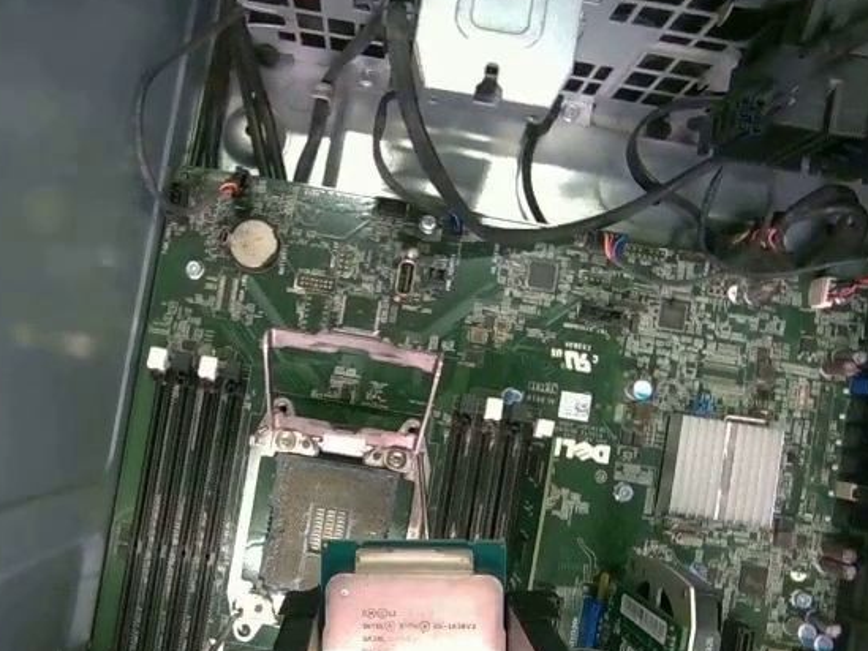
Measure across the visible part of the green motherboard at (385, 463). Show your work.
Actual size ≈ 30.3 cm
Endpoints: (130, 424), (829, 531)
Size in pixels = √((829 - 130)² + (531 - 424)²) = 707 px
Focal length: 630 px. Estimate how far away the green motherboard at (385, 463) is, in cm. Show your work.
Distance from the camera = focal length · actual size / size in pixels = 630 · 30.3 / 707 = 27.0 cm
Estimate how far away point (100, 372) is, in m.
0.235
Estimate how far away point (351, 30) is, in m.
0.258
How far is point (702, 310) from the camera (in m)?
0.269
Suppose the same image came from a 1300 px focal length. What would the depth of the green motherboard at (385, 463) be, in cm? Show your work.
Distance from the camera = focal length · actual size / size in pixels = 1300 · 30.3 / 707 = 55.7 cm
